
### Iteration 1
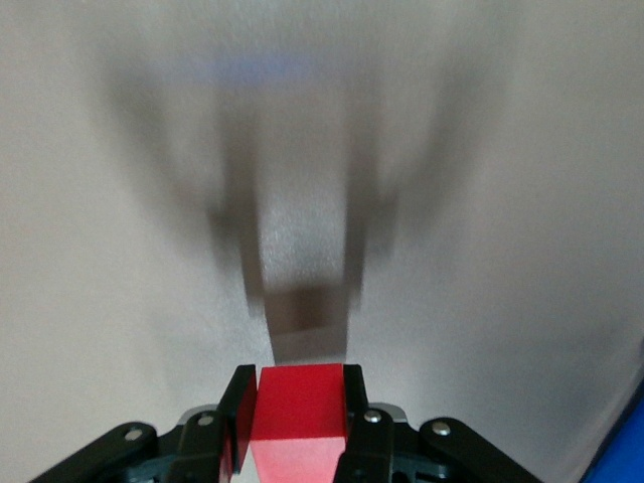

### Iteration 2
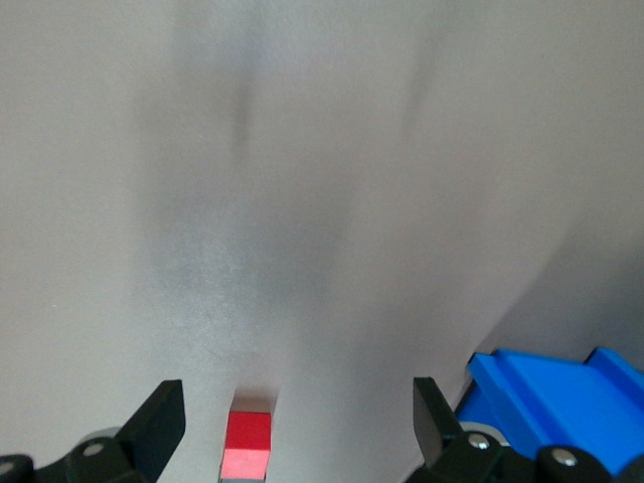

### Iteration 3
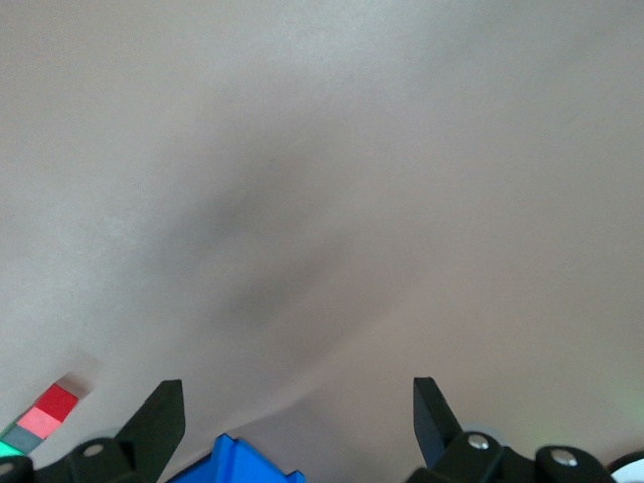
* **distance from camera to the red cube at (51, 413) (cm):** 43.1
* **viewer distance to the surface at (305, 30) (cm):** 32.7
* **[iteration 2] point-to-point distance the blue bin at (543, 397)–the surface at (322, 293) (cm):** 17.6
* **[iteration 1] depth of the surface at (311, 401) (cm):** 14.7
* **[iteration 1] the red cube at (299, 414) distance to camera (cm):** 14.3
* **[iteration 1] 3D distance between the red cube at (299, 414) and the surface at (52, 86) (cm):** 14.0
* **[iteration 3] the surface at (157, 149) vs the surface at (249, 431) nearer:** surface at (157, 149)
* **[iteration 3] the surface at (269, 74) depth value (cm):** 33.9
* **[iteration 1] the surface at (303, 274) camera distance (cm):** 16.7
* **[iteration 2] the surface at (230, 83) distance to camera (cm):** 21.2
